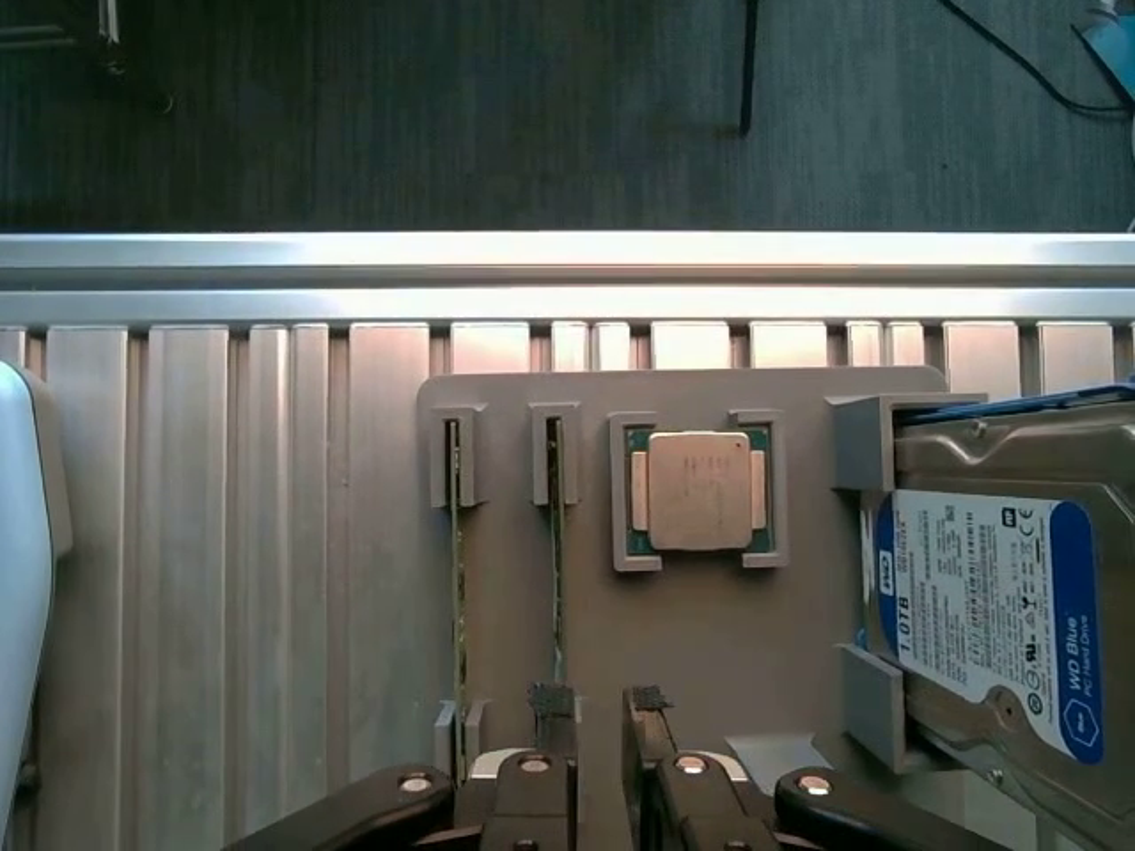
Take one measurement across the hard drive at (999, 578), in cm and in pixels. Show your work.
True size ≈ 10.3 cm
Endpoints: (999, 403), (999, 786)
Size in pixels = 786 − 403 = 383 px
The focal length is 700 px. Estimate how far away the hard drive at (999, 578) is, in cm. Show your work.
Depth = focal length × true size ÷ size in pixels = 700 × 10.3 ÷ 383 = 18.8 cm
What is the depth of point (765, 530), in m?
0.259
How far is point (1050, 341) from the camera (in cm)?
28.6
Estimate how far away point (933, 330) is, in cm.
28.7
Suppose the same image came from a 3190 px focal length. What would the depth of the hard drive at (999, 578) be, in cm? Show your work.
Depth = focal length × true size ÷ size in pixels = 3190 × 10.3 ÷ 383 = 85.8 cm
